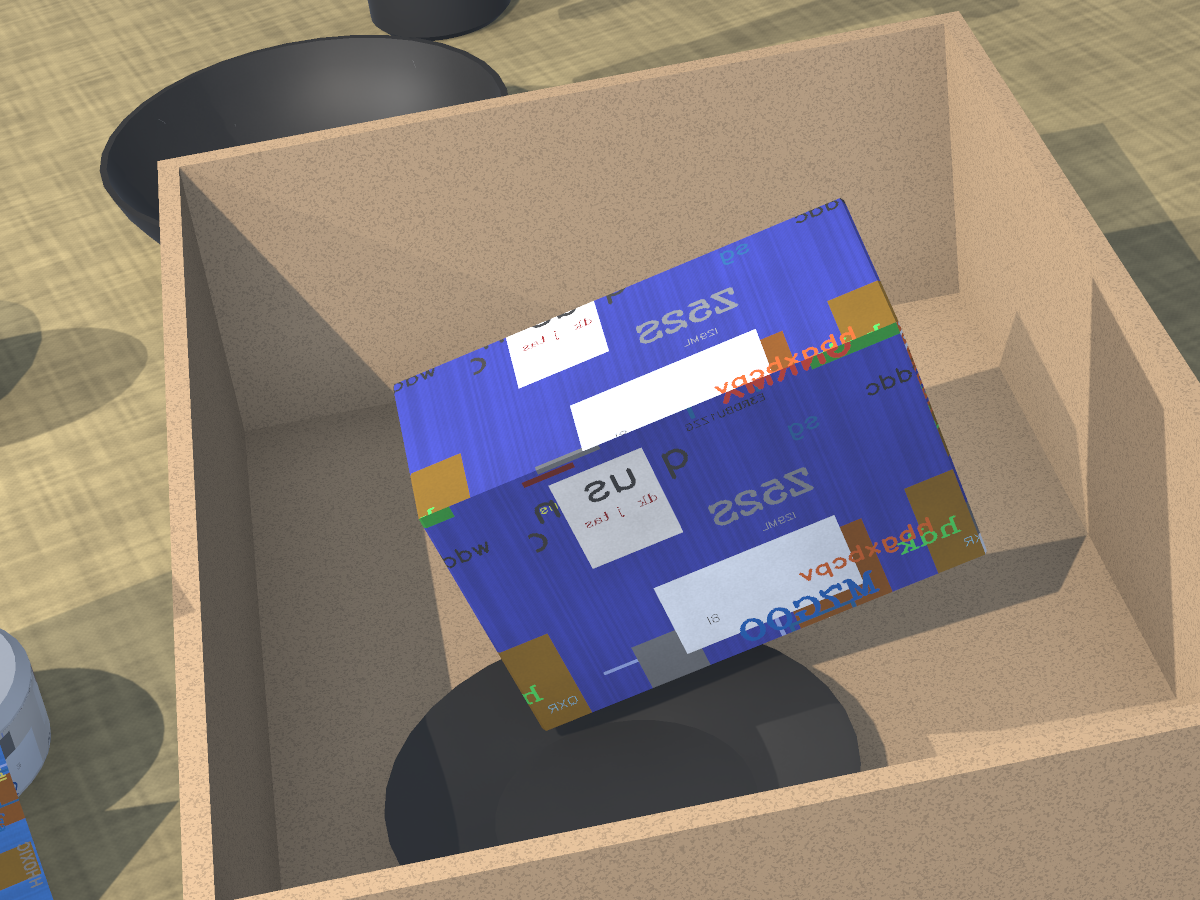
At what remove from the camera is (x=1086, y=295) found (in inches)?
32.84

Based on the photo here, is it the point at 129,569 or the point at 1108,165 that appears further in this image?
the point at 1108,165

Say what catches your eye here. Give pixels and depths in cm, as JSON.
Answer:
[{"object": "box", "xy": [686, 467], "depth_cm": 76.8}]

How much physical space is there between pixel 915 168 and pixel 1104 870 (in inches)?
15.59

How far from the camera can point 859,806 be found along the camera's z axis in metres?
0.636

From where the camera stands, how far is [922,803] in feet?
2.096

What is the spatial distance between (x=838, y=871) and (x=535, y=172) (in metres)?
0.393

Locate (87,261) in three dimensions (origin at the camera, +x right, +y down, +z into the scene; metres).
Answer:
(-0.224, -0.082, 1.145)

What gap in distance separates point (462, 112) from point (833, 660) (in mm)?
249

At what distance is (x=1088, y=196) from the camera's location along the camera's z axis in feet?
3.552

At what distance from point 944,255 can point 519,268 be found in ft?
0.547

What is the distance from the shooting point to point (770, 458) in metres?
0.772

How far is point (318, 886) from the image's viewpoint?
63.2 centimetres

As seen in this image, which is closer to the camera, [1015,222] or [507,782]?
[507,782]

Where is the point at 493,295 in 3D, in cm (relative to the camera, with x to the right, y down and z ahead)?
(-4.1, -5.9, 99.7)

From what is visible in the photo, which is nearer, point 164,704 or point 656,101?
point 164,704

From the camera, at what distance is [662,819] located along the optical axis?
0.635 meters

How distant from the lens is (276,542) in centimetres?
95.1
